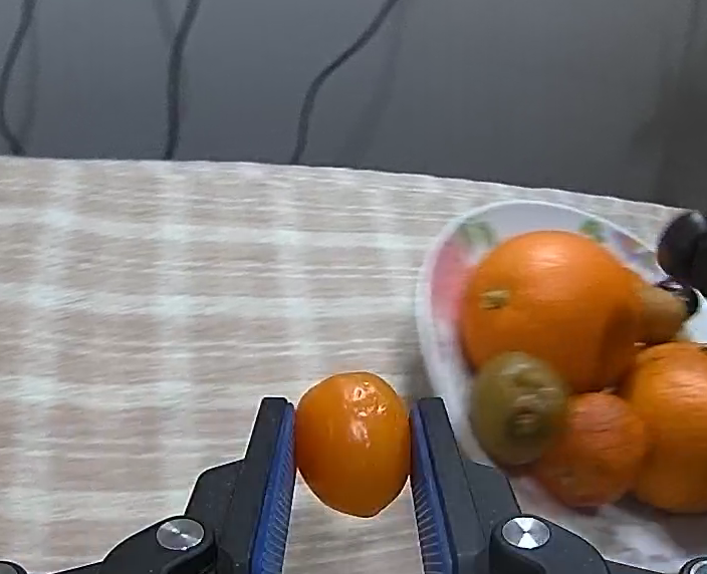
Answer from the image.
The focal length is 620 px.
### Checking: how far is the surface at (x=125, y=490) from my camera right now? [inches] Return JSON.
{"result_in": 6.8}

### what depth is the surface at (x=681, y=440) at
[inches] Return JSON.
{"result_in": 7.3}

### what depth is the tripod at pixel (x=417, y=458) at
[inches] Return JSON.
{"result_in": null}

### which one is more distant the surface at (x=544, y=429) or the small orange fruit at pixel (x=352, y=457)
Return JSON.
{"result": "surface at (x=544, y=429)"}

